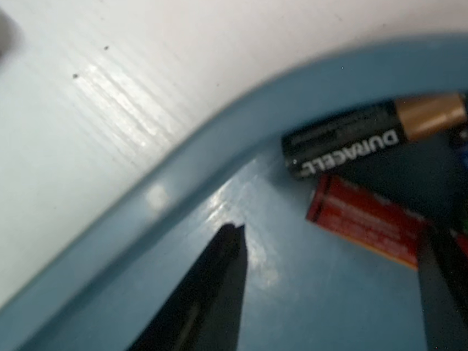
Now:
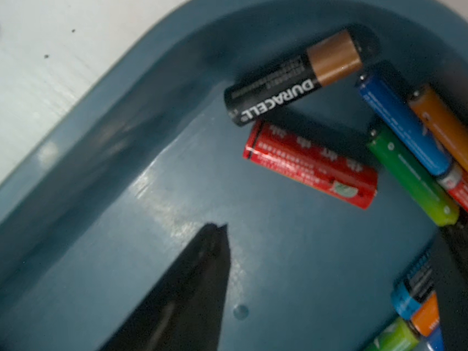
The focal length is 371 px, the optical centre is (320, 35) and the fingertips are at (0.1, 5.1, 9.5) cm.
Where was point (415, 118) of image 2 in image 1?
out of view
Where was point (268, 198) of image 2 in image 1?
[329, 266]
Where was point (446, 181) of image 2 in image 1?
out of view
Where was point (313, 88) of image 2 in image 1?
[397, 142]
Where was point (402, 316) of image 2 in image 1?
out of view
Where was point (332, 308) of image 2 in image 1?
out of view
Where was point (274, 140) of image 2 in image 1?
[341, 196]
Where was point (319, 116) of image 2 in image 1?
[401, 170]
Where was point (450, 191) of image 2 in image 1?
out of view
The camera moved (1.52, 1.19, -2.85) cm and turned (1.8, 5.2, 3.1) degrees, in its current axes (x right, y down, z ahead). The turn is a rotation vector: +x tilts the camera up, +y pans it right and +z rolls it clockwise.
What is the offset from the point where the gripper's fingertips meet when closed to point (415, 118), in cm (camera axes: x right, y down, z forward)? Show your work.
Same point in image 1: out of view, so can't triangulate
Estimated depth ≈ 13.3 cm
Right of the camera ≈ 3.4 cm
Down from the camera ≈ 2.8 cm
Offset = (right, down, depth) - fingertips = (3.4, 2.8, 13.3) - (0.1, 5.1, 9.5) = (3.3, -2.3, 3.8) cm
Would closing now pinch that exact spot? no
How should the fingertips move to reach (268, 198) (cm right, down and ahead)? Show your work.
Same point in image 1: (329, 266)
Lens distortion: small
With the camera's turn undone = (329, 266) rotated by (-1.8, -5.2, -3.1) degrees = (308, 283)
Shift in y = 283 - 198 = 85 px
Pixels from centre = 283 - 35 = 248 px
Depth = (focal length * move down - pixels from centre * move ahead) / shift = (371 * 1.19 - 248 * (-2.85)) / 85 = (441.49 - (-706.8)) / 85 = 1148.29 / 85 = 13.5 cm
Right of the camera ≈ -1.9 cm
Down from the camera ≈ 5.5 cm
Offset = (right, down, depth) - fingertips = (-1.9, 5.5, 13.5) - (0.1, 5.1, 9.5) = (-2.0, 0.4, 4.0) cm
Would closing now pinch that exact spot? no
